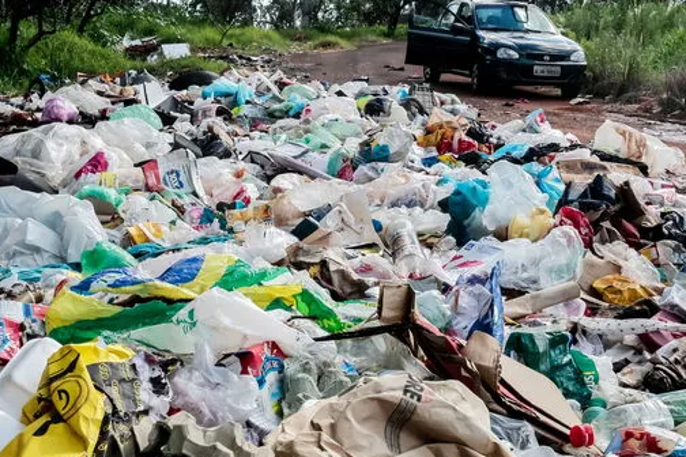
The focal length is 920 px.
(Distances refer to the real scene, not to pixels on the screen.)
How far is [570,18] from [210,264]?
15.6 metres

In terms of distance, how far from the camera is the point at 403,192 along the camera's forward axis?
5.06 meters

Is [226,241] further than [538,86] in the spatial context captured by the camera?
No

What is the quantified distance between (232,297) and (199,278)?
464 millimetres

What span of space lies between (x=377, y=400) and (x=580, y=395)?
96 centimetres

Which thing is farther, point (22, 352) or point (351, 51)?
point (351, 51)

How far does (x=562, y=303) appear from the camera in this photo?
12.5 ft

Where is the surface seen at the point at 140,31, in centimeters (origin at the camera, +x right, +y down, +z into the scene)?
(-406, -396, 1825)

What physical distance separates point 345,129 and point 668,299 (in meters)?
3.76

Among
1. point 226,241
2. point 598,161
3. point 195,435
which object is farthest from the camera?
point 598,161

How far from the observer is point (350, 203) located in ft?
15.3

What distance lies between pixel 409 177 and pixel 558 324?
1937 mm

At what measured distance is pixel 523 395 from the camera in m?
2.62

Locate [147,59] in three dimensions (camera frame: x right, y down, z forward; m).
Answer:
(-3.19, -2.78, 14.86)

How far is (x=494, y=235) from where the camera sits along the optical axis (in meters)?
4.71

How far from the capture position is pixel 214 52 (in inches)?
698

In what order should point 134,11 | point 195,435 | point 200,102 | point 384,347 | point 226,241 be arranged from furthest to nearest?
point 134,11
point 200,102
point 226,241
point 384,347
point 195,435

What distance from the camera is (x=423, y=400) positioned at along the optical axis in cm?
222

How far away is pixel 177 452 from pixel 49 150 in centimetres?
349

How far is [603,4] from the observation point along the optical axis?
17919 millimetres

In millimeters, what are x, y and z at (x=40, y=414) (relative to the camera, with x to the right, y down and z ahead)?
(-695, 427, 2059)

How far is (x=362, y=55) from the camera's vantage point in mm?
20159

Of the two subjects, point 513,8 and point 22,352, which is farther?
point 513,8
